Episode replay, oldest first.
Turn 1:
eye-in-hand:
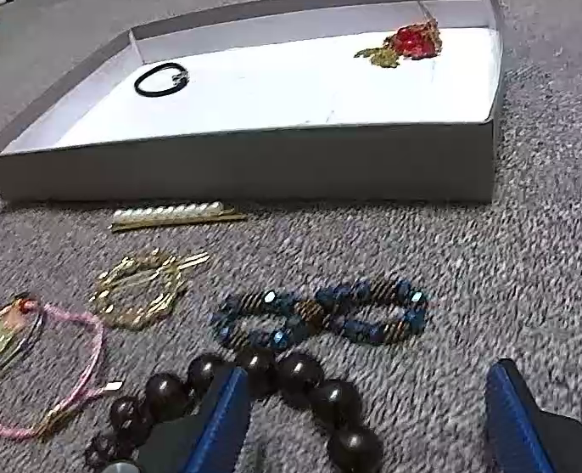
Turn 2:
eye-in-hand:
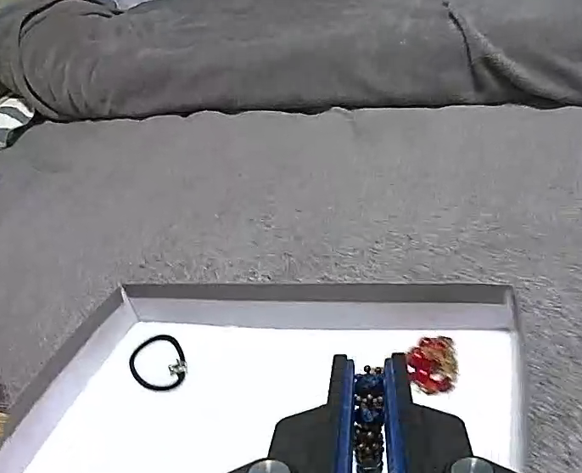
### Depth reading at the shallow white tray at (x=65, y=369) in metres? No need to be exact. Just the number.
0.34

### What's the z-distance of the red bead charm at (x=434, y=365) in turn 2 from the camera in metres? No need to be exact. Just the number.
0.28

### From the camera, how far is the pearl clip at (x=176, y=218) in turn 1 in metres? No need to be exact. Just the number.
0.23

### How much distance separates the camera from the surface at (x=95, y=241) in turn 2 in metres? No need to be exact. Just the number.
0.55

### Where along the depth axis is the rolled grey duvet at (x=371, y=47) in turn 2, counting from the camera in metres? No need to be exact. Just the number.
0.71

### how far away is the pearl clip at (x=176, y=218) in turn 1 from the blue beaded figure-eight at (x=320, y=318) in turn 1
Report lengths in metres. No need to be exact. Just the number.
0.10

